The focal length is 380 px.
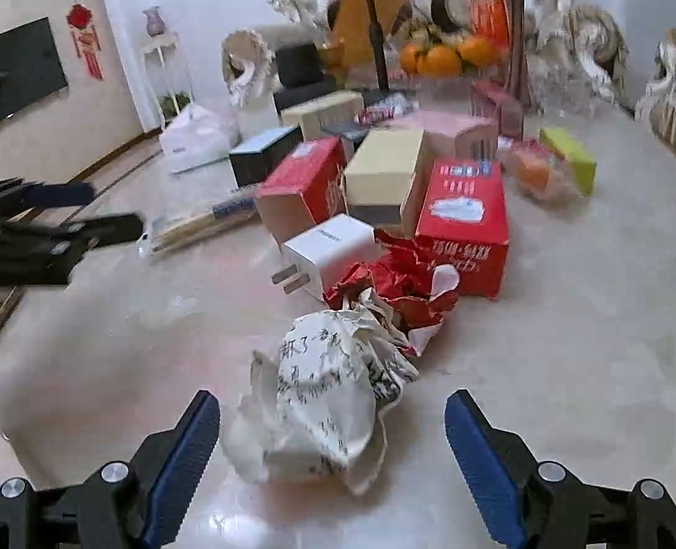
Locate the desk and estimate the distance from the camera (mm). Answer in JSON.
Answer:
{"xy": [606, 336], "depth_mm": 154}

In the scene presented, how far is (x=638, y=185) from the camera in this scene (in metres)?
0.270

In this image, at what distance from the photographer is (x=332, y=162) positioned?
265mm

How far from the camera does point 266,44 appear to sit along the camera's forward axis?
1.416 metres

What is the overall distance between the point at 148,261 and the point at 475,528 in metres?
0.290

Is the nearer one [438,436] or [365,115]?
[438,436]

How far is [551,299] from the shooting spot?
0.182 metres

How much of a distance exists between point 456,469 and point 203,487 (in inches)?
3.95

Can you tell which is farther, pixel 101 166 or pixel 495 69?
pixel 101 166

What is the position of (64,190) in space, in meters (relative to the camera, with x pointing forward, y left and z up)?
(0.226, 0.203, 0.066)

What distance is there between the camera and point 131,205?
408 mm

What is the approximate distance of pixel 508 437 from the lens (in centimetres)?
8.3

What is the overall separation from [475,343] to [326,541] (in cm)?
11.0

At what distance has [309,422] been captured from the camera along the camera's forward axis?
10.9 centimetres

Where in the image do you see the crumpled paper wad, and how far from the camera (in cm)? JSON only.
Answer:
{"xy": [328, 392], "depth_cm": 11.5}

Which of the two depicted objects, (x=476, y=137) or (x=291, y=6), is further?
(x=291, y=6)

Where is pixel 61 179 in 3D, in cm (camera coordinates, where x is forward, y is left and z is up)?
(247.2, 228.3, 82.5)

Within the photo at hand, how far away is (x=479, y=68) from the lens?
55.4 centimetres

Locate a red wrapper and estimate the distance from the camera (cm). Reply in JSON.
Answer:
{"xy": [389, 286], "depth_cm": 16.0}

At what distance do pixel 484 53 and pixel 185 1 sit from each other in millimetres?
3288
